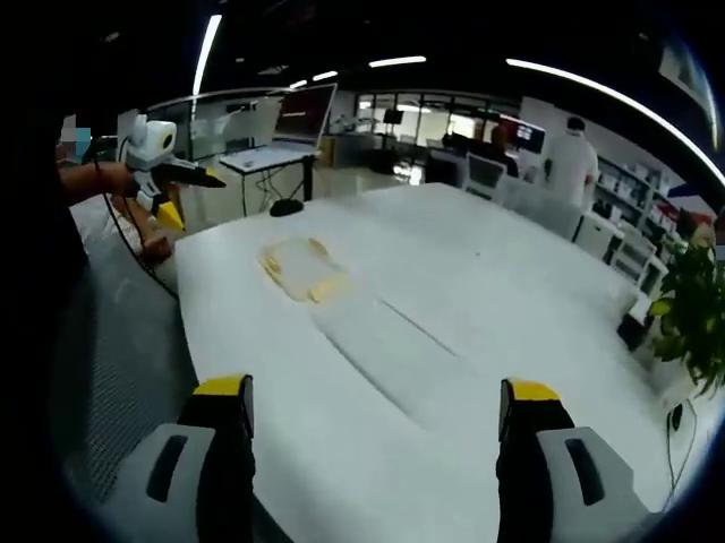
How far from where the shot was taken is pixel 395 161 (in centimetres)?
481.8

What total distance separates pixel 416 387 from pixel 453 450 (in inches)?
3.45

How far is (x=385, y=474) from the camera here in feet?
0.542

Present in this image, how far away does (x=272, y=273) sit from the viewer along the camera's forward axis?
389 millimetres

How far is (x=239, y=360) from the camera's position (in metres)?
0.248

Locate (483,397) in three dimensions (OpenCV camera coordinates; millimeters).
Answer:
(132, 145, 238)

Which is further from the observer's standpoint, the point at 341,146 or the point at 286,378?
the point at 341,146

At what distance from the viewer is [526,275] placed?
47.7 centimetres

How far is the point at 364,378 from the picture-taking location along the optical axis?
255 millimetres

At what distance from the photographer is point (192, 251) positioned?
428 millimetres

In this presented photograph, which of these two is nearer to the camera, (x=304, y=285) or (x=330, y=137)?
(x=304, y=285)

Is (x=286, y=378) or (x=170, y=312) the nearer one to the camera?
(x=286, y=378)

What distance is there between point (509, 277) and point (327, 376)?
416mm

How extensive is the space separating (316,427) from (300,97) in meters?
0.951

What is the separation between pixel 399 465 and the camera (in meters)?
0.173

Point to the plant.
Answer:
[693, 299]

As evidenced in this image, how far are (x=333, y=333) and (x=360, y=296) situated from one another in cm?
8.3

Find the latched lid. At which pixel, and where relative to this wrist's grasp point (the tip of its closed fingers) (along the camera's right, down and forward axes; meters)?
(300, 268), offset (-0.137, -0.068, 0.283)

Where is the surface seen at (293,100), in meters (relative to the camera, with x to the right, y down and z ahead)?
(-0.298, -0.667, 0.695)
